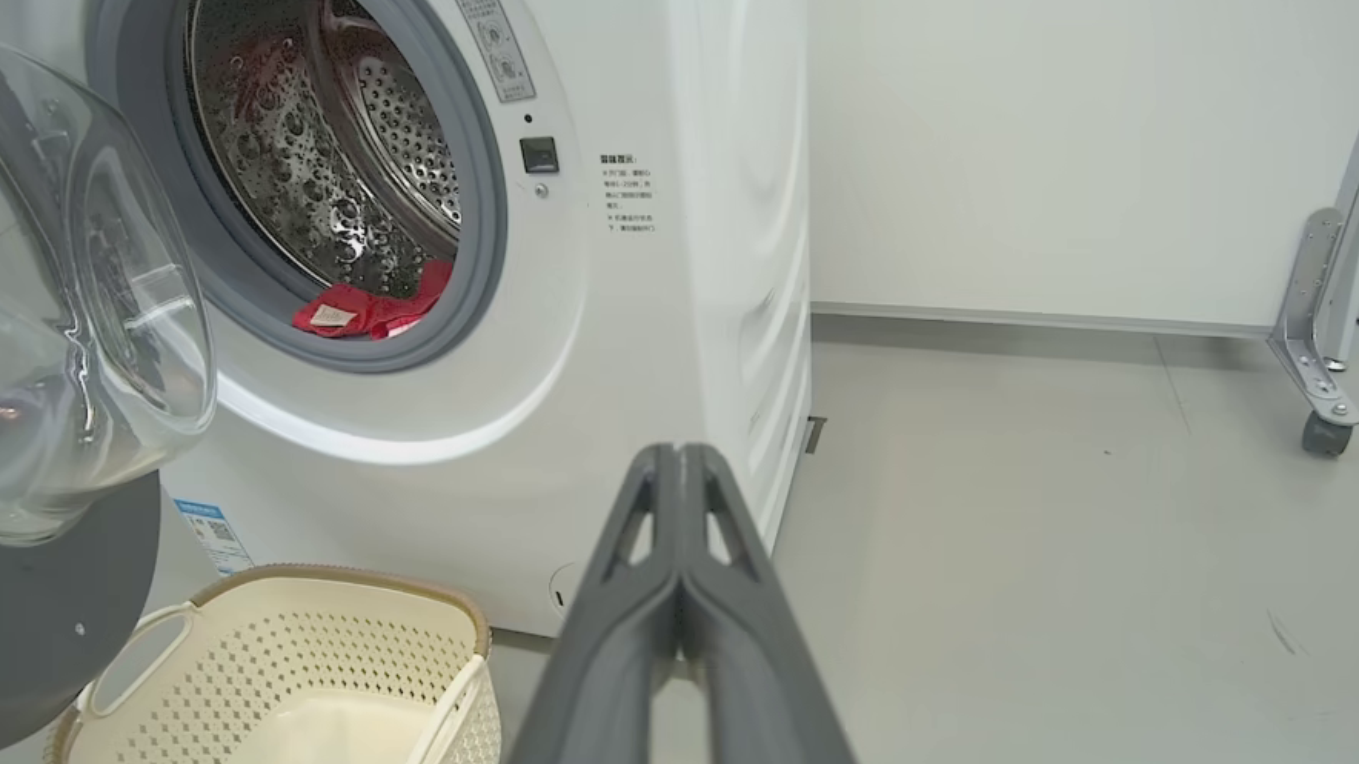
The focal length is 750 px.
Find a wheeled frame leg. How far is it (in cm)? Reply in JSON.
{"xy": [1295, 338], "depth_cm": 84.7}
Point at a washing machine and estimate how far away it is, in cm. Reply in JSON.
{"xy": [440, 49], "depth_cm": 42.0}
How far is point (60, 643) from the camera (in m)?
0.348
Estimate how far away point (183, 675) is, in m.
0.592
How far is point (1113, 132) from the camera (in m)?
0.787
